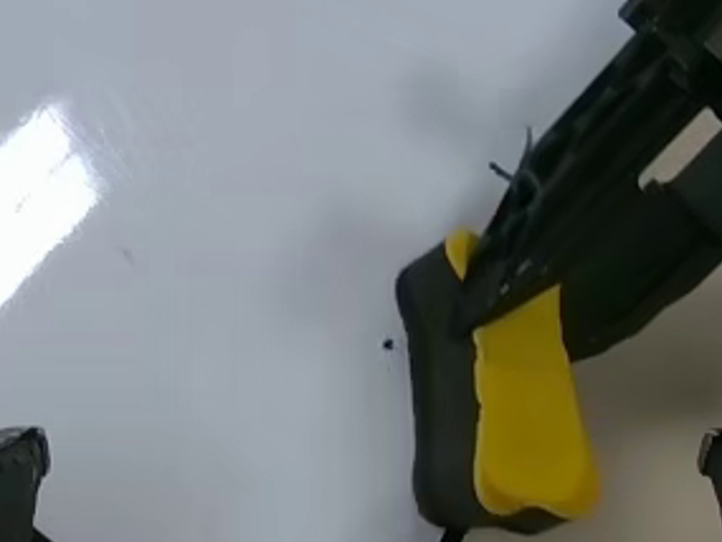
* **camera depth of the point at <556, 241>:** 20.2cm
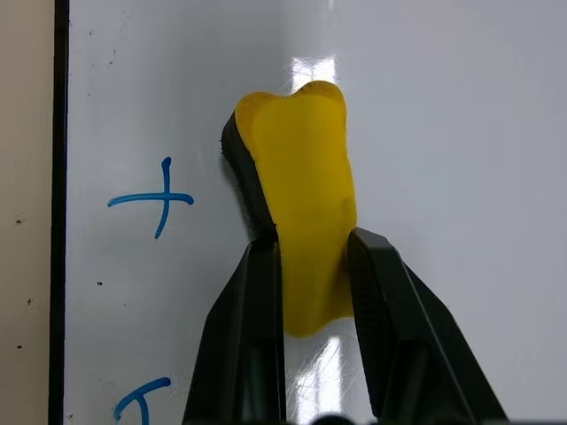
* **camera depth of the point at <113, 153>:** 12.1cm
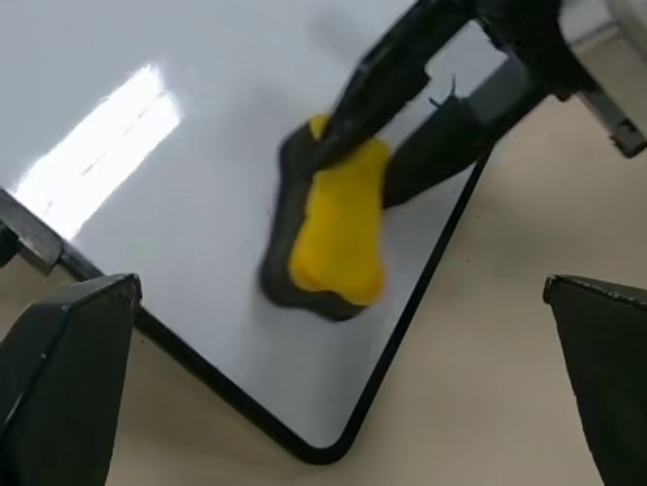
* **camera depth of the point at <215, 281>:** 15.4cm
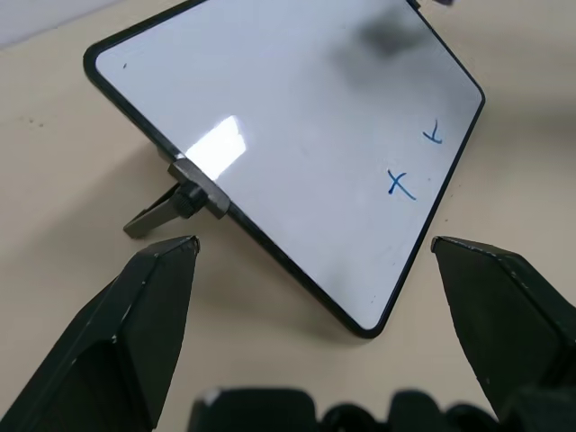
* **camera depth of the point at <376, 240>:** 17.0cm
